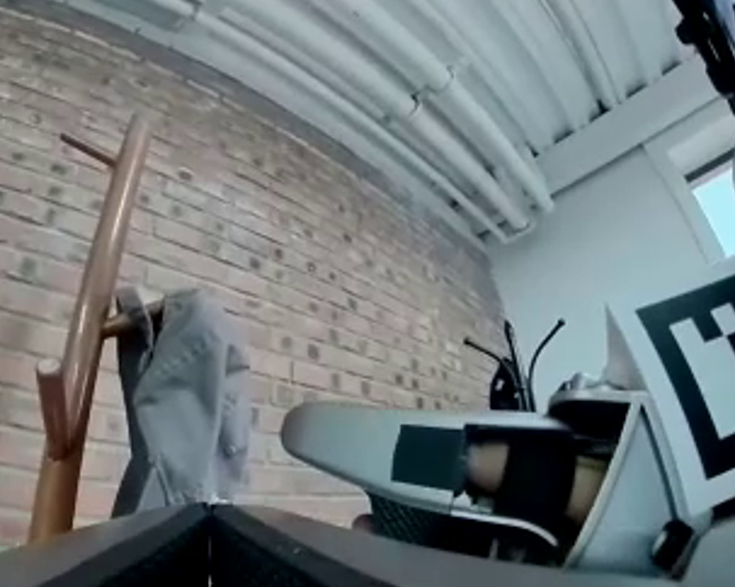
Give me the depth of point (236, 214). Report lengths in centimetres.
Maybe 85.7 centimetres.
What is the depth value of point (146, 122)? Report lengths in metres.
0.374 metres from the camera.
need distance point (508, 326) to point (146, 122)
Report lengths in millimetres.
Roughly 1139 millimetres in a straight line.
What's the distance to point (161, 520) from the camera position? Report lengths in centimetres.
That's 7.6 centimetres.
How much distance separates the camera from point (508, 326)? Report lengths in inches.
Looks like 48.1 inches.
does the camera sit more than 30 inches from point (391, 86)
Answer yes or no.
Yes.
